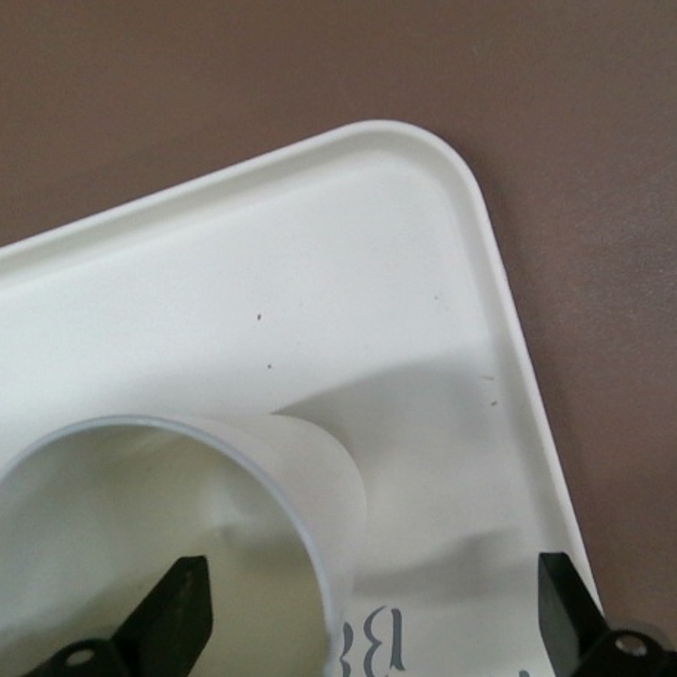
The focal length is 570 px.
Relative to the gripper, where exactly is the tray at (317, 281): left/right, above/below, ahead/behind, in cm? left by 2 centimeters, up by 8 centimeters, forward by 3 centimeters
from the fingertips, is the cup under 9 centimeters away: yes
